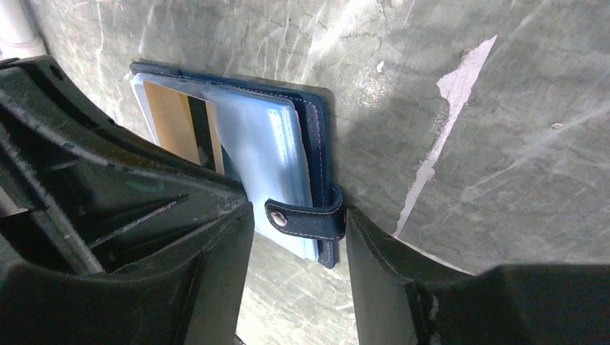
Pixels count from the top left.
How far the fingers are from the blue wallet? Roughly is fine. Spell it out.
One centimetre.
